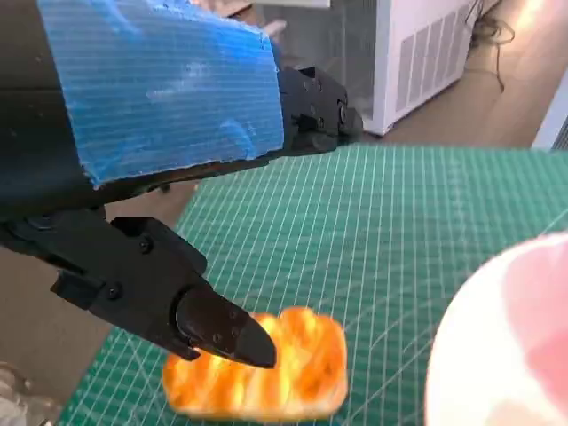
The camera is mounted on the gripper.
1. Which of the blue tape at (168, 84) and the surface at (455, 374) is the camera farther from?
The surface at (455, 374).
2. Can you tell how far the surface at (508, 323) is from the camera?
0.180 m.
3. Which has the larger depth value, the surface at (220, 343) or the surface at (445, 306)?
The surface at (445, 306).
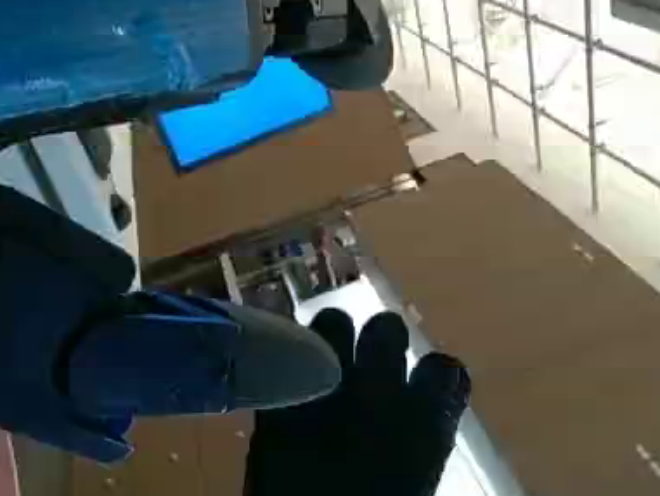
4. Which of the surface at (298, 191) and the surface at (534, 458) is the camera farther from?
The surface at (298, 191).
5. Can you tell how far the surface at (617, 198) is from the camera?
3.526 m.
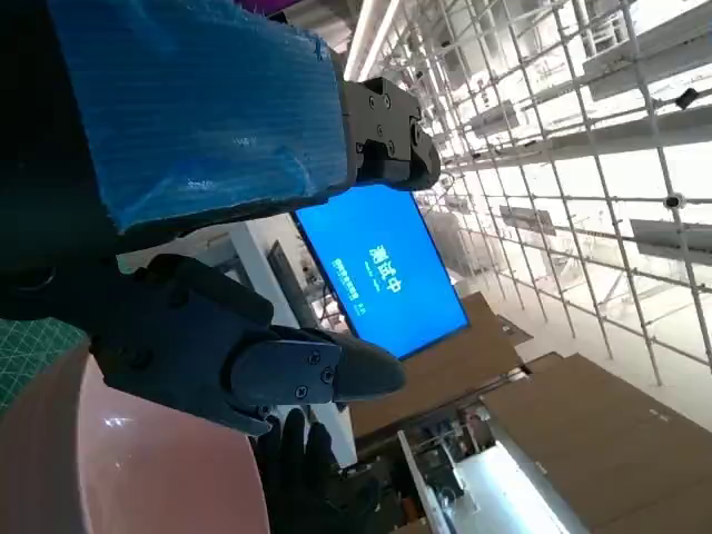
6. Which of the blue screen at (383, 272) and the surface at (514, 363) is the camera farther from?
The surface at (514, 363).
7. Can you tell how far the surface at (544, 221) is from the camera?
3.892 m.
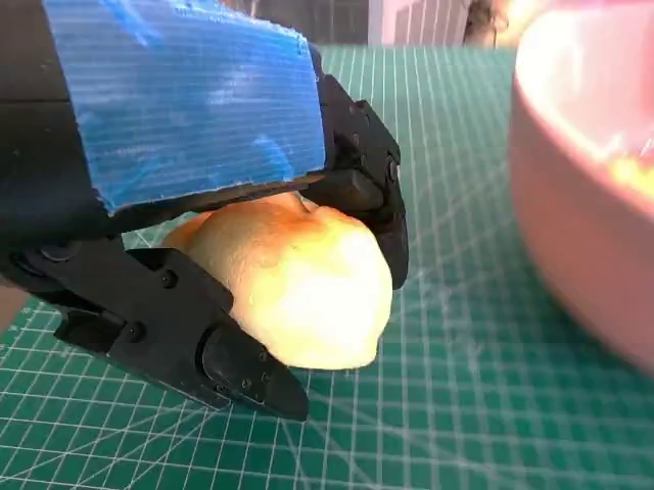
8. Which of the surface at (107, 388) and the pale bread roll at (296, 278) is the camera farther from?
The surface at (107, 388).
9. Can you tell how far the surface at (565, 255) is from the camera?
0.122 m.
